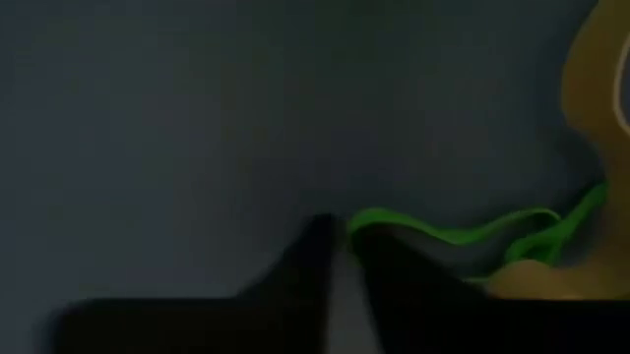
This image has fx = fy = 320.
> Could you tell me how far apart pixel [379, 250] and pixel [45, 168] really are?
roughly 10.1 cm
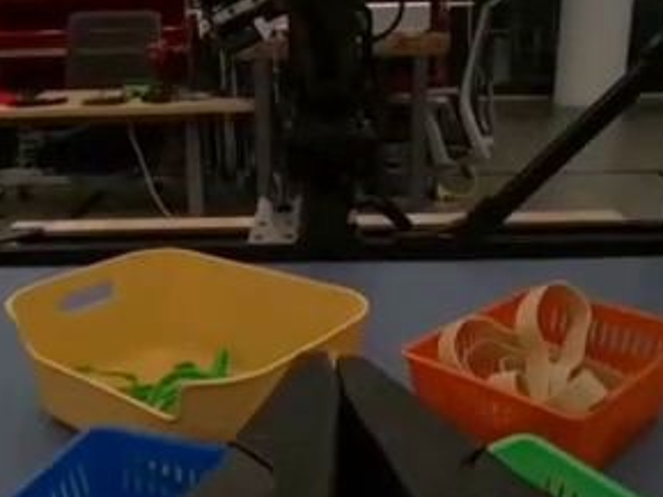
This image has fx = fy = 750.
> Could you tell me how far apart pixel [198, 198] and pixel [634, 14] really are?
roughly 327.0 cm
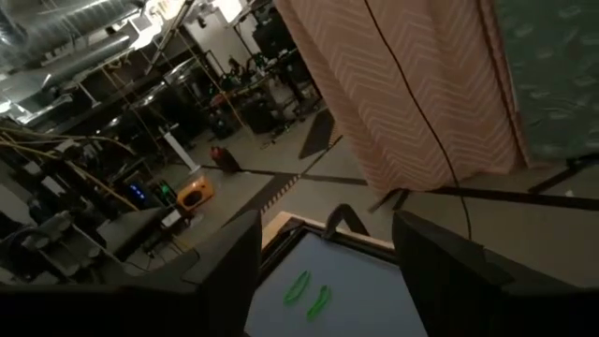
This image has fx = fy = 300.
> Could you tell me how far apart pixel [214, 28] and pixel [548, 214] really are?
roughly 533.3 cm
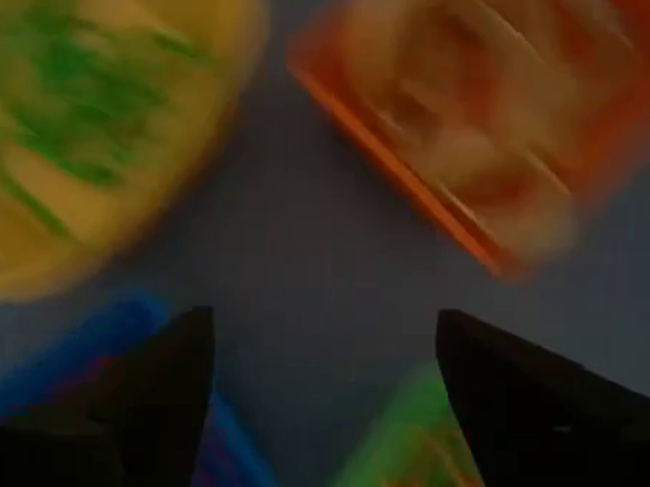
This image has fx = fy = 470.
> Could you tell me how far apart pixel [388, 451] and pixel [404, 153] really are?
roughly 13.3 cm
